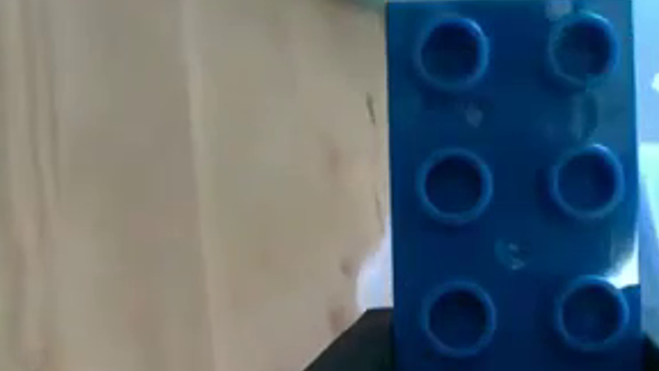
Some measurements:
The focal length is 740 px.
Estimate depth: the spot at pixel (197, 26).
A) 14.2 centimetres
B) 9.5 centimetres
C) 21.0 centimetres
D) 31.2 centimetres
D) 31.2 centimetres
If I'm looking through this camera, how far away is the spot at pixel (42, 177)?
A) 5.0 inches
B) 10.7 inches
B) 10.7 inches
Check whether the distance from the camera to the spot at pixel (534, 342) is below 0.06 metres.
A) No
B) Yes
A) No
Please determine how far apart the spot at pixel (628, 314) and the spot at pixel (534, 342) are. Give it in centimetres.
1.2 centimetres
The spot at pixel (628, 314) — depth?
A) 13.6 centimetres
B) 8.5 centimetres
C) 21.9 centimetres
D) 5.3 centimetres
B) 8.5 centimetres
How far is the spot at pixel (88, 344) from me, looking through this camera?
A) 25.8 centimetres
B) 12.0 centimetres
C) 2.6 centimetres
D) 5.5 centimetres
A) 25.8 centimetres
